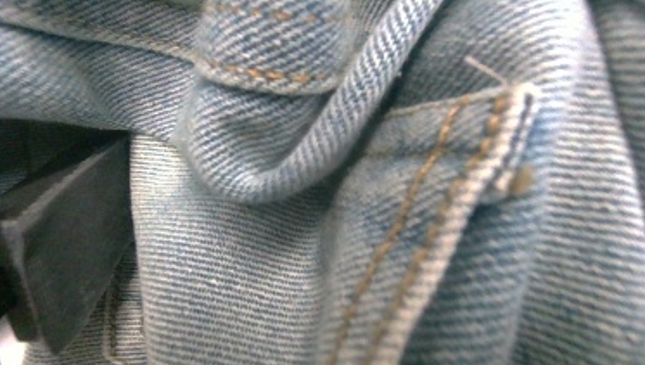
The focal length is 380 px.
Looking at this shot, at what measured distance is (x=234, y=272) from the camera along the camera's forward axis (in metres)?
0.07

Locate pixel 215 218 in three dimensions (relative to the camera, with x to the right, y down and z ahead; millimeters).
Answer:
(-22, 7, 75)

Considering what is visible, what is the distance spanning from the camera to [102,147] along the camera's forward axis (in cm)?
7.9

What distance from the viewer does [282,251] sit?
75mm

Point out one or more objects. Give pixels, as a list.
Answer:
- denim [393,184]

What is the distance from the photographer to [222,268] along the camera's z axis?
7.4 centimetres

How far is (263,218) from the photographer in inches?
2.96

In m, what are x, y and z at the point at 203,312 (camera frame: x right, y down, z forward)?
(-0.023, 0.025, 0.072)

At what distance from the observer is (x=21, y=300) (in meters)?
0.06

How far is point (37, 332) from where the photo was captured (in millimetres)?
63

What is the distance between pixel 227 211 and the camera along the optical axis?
75mm
